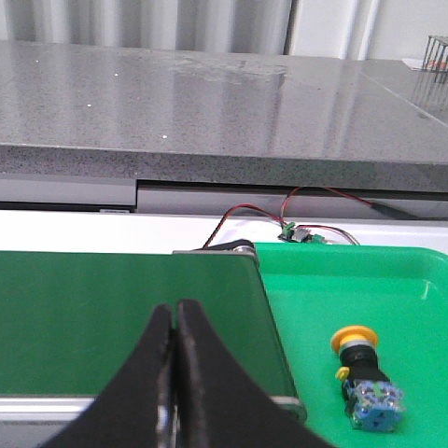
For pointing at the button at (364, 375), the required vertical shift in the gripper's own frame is down.
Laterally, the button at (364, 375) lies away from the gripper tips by 14.0 centimeters right.
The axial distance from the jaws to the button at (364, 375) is 18.6 centimeters.
